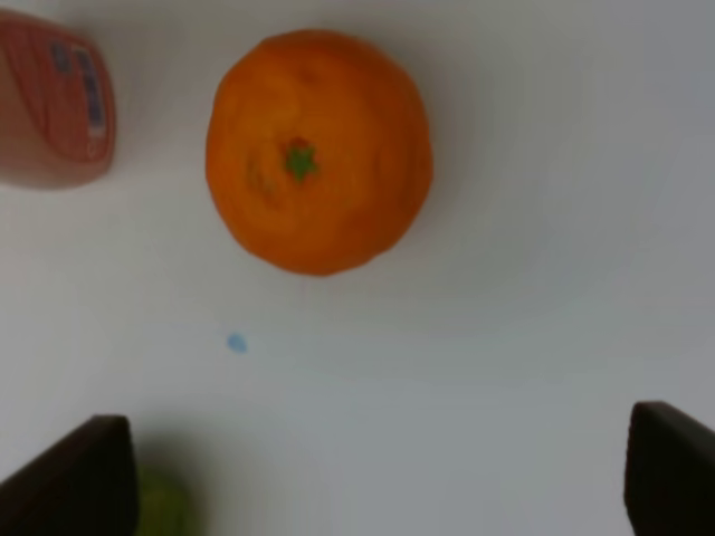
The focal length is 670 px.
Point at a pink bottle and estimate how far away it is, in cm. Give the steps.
Position in the image: (56, 86)
Endpoints: (57, 26), (57, 187)
Apparent span = 187 - 26 = 161 px
Real span ≈ 5.5 cm
Distance = focal length * real span / apparent span = 670 * 5.5 / 161 = 22.9 cm
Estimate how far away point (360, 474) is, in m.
0.26
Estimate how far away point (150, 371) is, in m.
0.27
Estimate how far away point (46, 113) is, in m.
0.20
